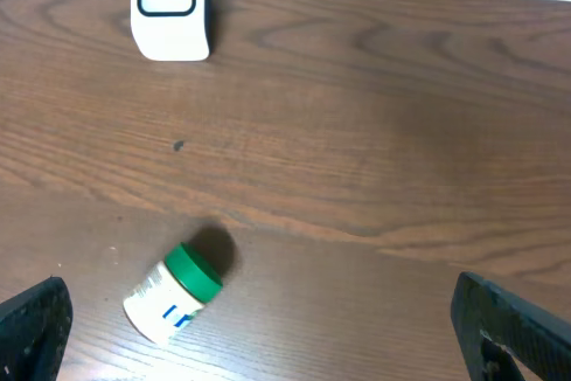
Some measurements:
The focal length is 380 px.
What distance is the green lid from the robot's fingertips? A rough figure will do.
296 mm
